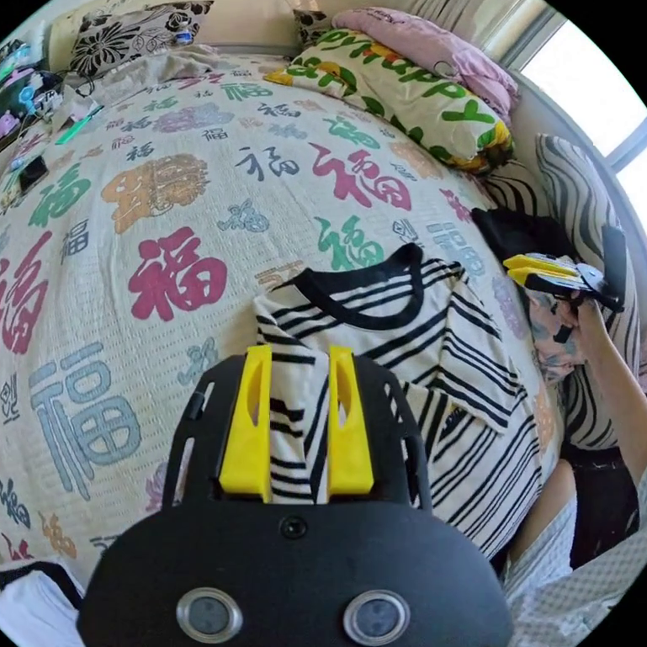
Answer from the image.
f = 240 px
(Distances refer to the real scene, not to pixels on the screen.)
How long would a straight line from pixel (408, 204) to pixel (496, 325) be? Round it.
Around 0.33 m.
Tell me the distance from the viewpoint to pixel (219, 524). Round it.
Around 0.04 m.
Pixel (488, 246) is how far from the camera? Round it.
Around 0.58 m.
